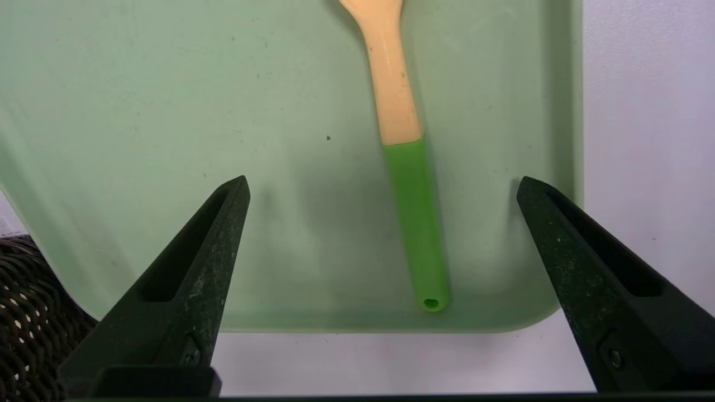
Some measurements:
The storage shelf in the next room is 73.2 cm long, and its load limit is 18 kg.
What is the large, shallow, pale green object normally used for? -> Holding or carrying items.
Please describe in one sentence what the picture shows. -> A utensil with a wooden shaft and a bright green handle end lies in a pale green tray on a light surface, between two black gripper fingers, with part of a dark woven item at the left edge.
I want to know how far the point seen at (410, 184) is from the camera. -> 13.1 cm
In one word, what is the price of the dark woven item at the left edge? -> Unknown
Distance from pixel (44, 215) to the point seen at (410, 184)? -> 20.7 cm
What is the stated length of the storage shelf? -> 73.2 cm
